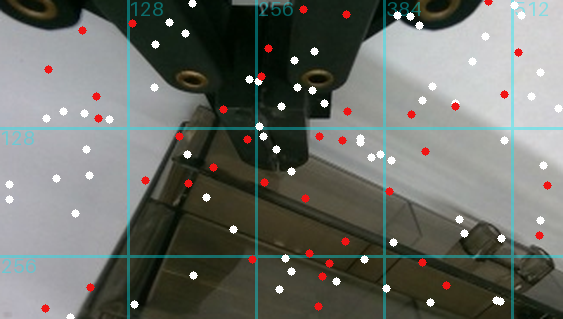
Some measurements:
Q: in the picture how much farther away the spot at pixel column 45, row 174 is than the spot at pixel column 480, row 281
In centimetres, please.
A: 3.4
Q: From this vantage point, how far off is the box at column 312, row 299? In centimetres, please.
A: 9.2
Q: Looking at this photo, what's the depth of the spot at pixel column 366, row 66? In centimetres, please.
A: 11.1
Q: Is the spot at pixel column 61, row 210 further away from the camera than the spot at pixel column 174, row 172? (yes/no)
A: yes
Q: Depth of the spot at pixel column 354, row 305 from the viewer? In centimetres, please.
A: 9.6
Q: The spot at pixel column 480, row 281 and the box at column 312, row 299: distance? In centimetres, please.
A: 5.1
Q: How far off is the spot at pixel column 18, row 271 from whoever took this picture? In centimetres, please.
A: 16.7
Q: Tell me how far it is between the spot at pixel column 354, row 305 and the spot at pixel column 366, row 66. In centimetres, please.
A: 6.8
